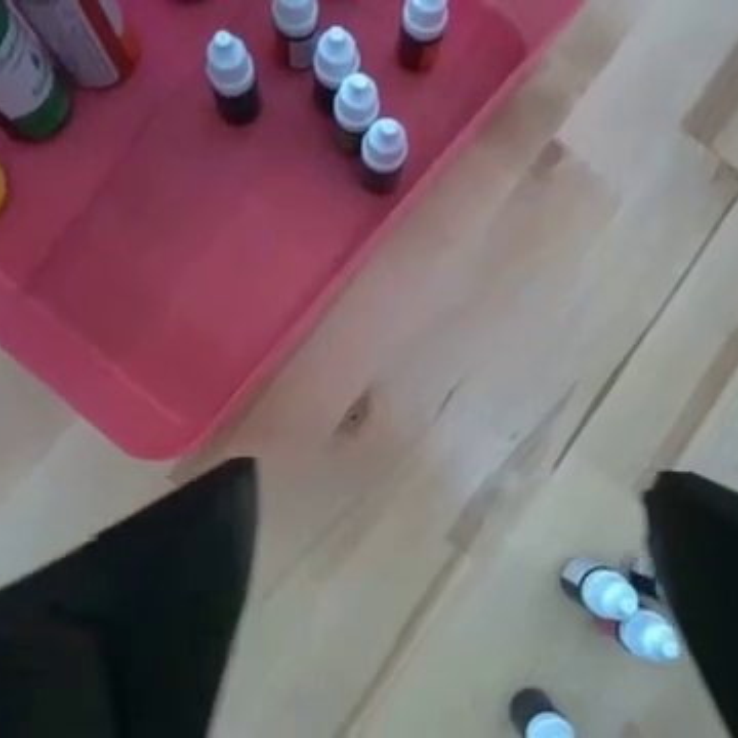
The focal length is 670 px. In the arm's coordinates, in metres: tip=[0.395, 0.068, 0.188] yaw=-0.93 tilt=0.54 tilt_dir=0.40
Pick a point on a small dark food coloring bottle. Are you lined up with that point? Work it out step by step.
Small dark food coloring bottle: pixel (232, 74)
Going straight down, the gripper lands at: (368, 493)
Error right in the picture ≈ -0.056 m
Error up in the picture ≈ 0.157 m
Picture right, in the arm's axes = (cos(yaw), sin(yaw)) = (cos(-0.93), sin(-0.93)) = (0.598, -0.802)
Picture up, in the arm's axes = (-sin(yaw), cos(yaw)) = (0.802, 0.598)
Move = error right × picture right + error up × picture up = -0.056 × (0.598, -0.802) + 0.157 × (0.802, 0.598) = (0.092, 0.139) m
Target = tip + move = (0.395, 0.068) + (0.092, 0.139) = (0.487, 0.207) m
Distance to move = √(0.092² + 0.139²) = 0.167 m
Lined up (within 0.02 m)? 0.167 ≥ 0.02, so no
